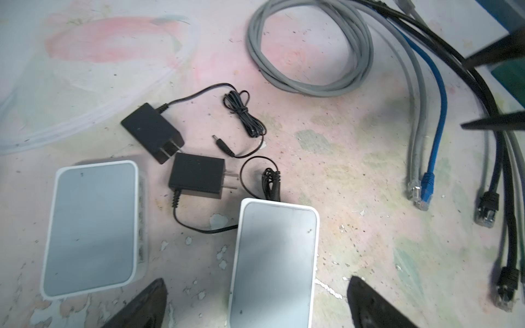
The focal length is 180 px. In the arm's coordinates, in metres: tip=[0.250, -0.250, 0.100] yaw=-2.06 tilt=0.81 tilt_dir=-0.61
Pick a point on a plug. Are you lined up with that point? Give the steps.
Plug: at (148, 126)
Where the gripper would land if lowered straight down: (244, 271)
Offset right in the picture: about -0.100 m
Offset up in the picture: about 0.127 m
Picture right, in the arm's axes = (cos(yaw), sin(yaw)) = (cos(-2.06), sin(-2.06)) = (-0.470, -0.883)
Picture up, in the arm's axes = (-sin(yaw), cos(yaw)) = (0.883, -0.470)
Move = offset right * picture right + offset up * picture up = -0.100 * (-0.470, -0.883) + 0.127 * (0.883, -0.470) = (0.159, 0.029) m
Goal = tip + move = (0.250, -0.250) + (0.159, 0.029) = (0.409, -0.221) m
Length of the move = sqrt(0.159^2 + 0.029^2) = 0.162 m
Lined up (within 0.02 m)? 0.162 >= 0.02, so no
